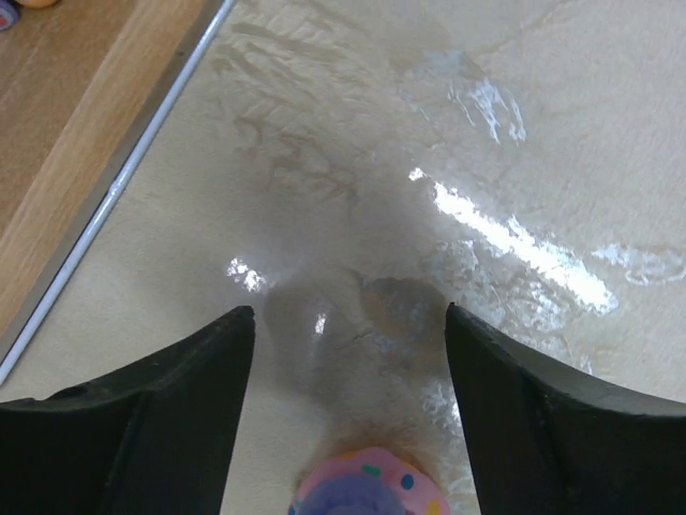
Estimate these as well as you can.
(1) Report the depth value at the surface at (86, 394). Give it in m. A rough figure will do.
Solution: 0.07 m
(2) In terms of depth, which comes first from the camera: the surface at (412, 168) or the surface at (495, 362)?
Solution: the surface at (495, 362)
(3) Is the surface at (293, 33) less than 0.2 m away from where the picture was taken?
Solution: yes
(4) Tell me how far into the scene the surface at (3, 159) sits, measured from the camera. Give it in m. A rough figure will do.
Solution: 0.15 m
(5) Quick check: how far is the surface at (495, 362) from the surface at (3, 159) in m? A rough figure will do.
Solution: 0.18 m
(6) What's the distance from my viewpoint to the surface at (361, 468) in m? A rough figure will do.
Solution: 0.15 m
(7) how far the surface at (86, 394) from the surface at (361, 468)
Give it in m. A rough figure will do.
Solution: 0.11 m
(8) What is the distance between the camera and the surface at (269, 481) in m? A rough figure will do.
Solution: 0.17 m
